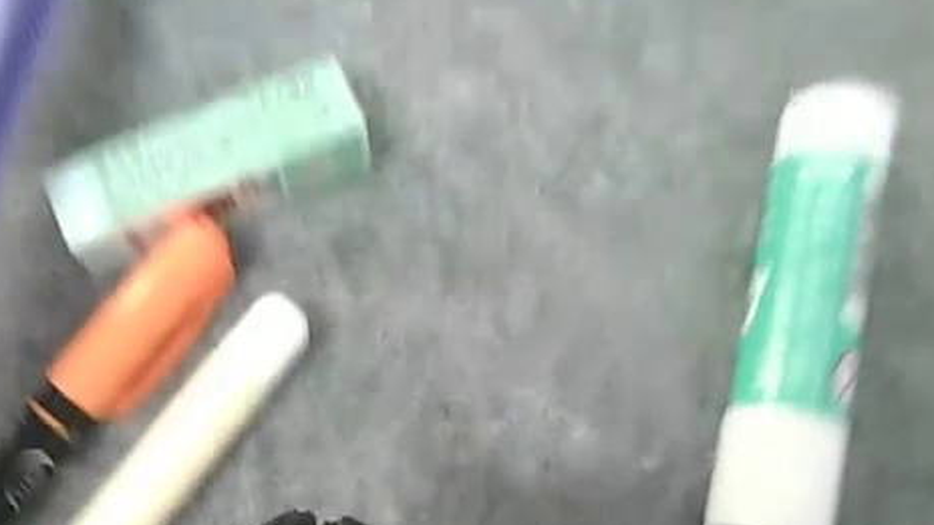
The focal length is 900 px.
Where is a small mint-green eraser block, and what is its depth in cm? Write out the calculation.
Pixel: (216, 155)
Edges: (57, 221), (361, 108)
Apparent size = sqrt((361 - 57)**2 + (221 - 108)**2) = 324 px
True size ~ 6.0 cm
Depth = focal length * true size / apparent size = 900 * 6.0 / 324 = 16.7 cm
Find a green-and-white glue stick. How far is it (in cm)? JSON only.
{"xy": [796, 312], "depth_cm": 15.4}
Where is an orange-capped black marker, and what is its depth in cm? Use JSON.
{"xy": [123, 355], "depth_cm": 16.6}
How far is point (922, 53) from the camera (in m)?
0.19
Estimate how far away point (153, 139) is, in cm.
16.9
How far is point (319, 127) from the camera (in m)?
0.17
